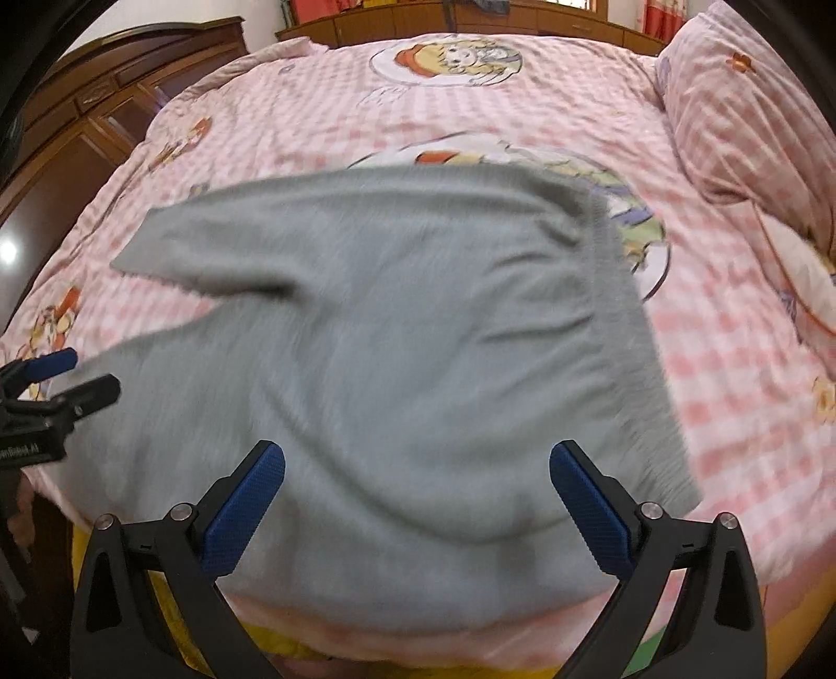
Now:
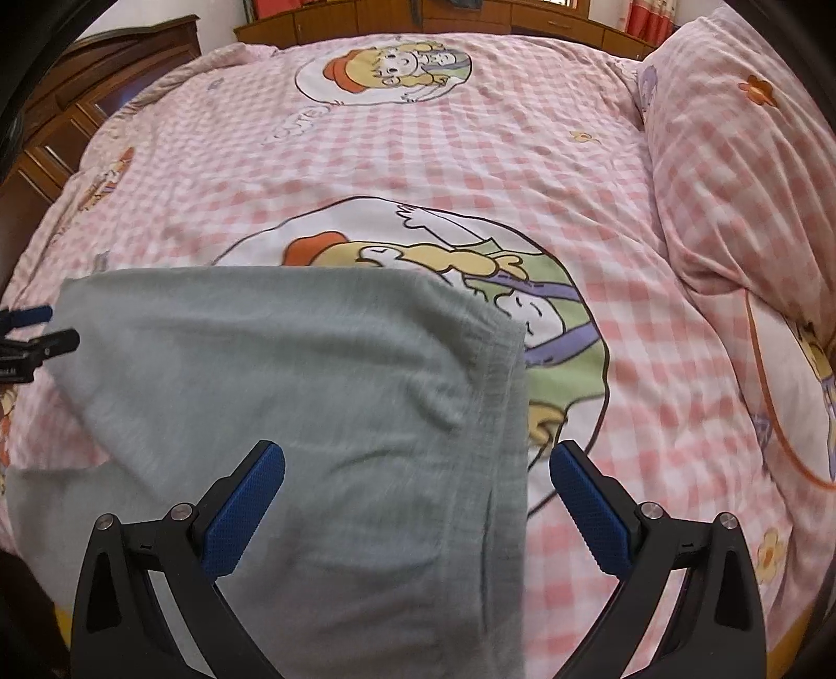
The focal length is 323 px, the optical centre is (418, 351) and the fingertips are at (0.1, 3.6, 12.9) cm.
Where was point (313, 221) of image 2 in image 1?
[433, 146]
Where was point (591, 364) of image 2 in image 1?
[652, 230]
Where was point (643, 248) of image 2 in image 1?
[673, 175]
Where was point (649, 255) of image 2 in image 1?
[678, 178]
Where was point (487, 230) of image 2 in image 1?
[565, 156]
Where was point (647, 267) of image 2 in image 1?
[678, 183]
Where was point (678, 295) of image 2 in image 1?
[703, 203]
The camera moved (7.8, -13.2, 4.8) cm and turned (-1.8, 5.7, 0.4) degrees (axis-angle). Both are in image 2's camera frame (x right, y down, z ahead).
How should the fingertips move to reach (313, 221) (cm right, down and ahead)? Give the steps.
Match in image 1: (433, 146)
Lens distortion: too large to triangulate
Estimated depth ≈ 26.1 cm
Right of the camera ≈ -9.3 cm
Down from the camera ≈ -11.6 cm
Offset = (right, down, depth) − fingertips = (-9.3, -11.6, 26.1) − (0.1, 3.6, 12.9) = (-9.4, -15.2, 13.2) cm
Between the fingers? no
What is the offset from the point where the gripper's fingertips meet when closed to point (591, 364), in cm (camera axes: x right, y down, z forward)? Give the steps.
Match in image 1: (652, 230)
Lens distortion: too large to triangulate
Estimated depth ≈ 19.3 cm
Right of the camera ≈ 11.5 cm
Down from the camera ≈ 0.9 cm
Offset = (right, down, depth) − fingertips = (11.5, 0.9, 19.3) − (0.1, 3.6, 12.9) = (11.4, -2.7, 6.4) cm
Between the fingers? no
